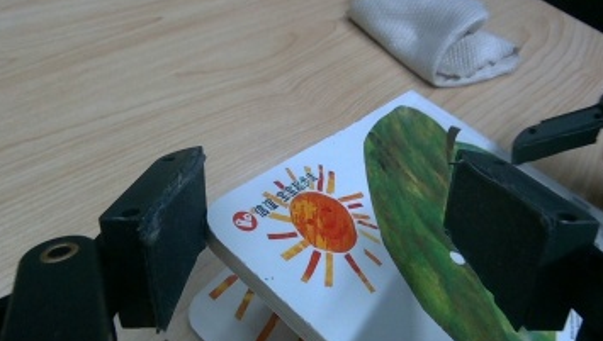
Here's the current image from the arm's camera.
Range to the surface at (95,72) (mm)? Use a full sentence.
The camera sees the surface at (95,72) at a depth of 205 mm.
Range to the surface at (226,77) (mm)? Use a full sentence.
The camera sees the surface at (226,77) at a depth of 226 mm.
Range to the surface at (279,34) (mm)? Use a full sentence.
The camera sees the surface at (279,34) at a depth of 265 mm.
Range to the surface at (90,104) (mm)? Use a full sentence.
The camera sees the surface at (90,104) at a depth of 190 mm.
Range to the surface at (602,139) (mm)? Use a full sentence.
The camera sees the surface at (602,139) at a depth of 267 mm.
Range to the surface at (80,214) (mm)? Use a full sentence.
The camera sees the surface at (80,214) at a depth of 154 mm.
